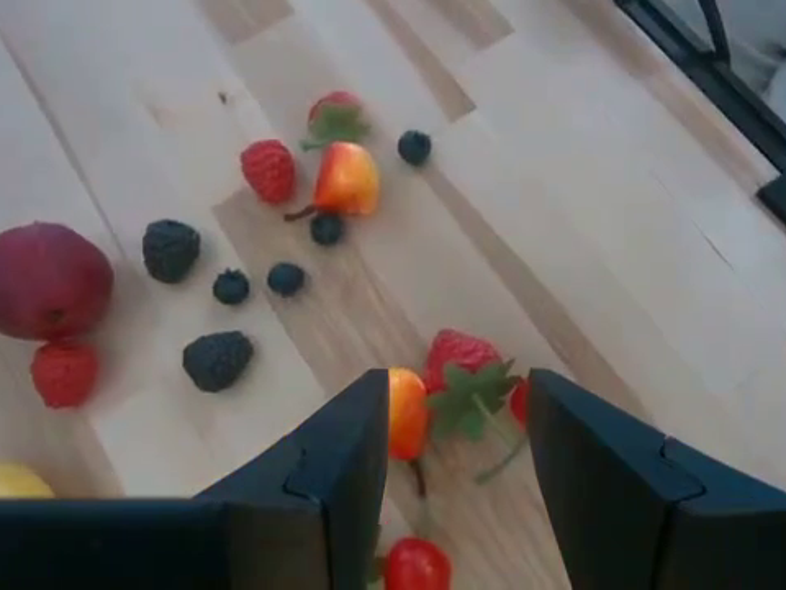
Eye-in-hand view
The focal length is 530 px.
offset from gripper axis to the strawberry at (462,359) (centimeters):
1 to the right; 3 down
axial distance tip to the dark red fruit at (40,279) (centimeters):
9
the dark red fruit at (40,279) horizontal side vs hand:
left
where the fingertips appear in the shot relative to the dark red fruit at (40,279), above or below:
below
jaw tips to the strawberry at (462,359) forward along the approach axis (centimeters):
8
